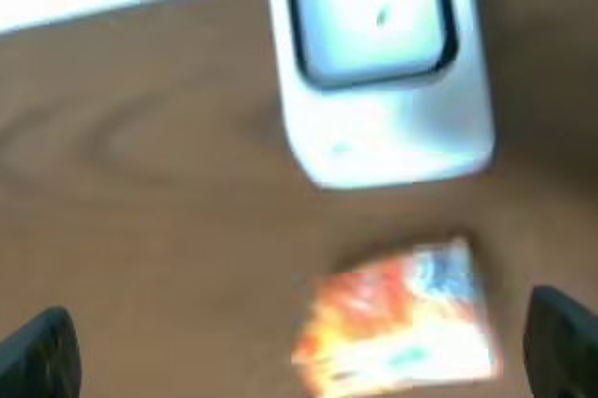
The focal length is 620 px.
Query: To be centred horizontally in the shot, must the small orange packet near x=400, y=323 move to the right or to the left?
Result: Left.
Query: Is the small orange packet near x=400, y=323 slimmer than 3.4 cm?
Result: No.
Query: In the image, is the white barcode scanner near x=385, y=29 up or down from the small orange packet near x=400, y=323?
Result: Up.
